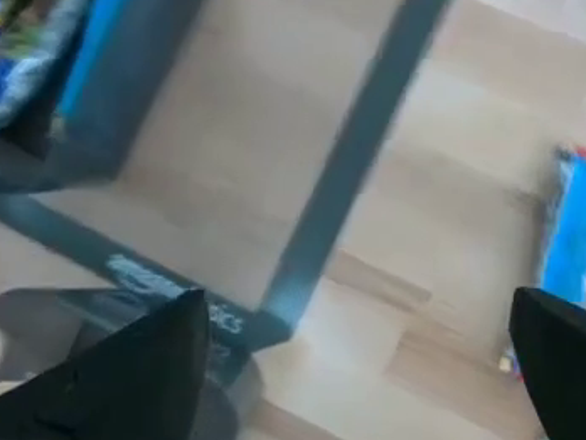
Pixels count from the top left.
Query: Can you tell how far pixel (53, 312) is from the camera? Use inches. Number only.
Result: 11.5
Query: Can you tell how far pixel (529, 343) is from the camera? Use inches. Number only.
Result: 3.9
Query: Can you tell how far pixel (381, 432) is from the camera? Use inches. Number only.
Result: 12.4
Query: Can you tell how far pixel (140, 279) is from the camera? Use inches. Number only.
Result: 13.6
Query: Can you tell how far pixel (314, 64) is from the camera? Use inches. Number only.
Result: 12.8
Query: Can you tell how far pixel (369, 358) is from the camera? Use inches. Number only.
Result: 12.5
